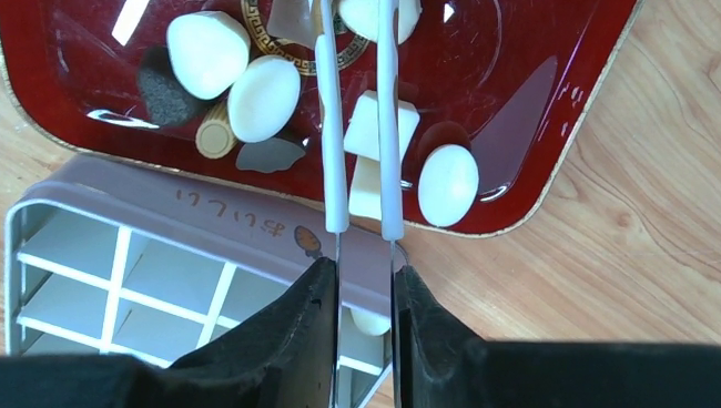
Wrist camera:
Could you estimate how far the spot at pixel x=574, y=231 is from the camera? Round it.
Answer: As far as I can tell, the spot at pixel x=574, y=231 is 25 centimeters from the camera.
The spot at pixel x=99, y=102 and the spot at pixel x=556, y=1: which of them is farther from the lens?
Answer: From the camera's viewpoint, the farther of the spot at pixel x=99, y=102 and the spot at pixel x=556, y=1 is the spot at pixel x=99, y=102.
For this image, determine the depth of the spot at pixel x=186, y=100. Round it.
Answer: The distance from the camera to the spot at pixel x=186, y=100 is 21 centimeters.
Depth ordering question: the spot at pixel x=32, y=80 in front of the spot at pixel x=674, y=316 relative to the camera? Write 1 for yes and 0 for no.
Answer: 1
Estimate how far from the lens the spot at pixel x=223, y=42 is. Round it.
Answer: From the viewpoint of this photo, the spot at pixel x=223, y=42 is 19 centimeters away.
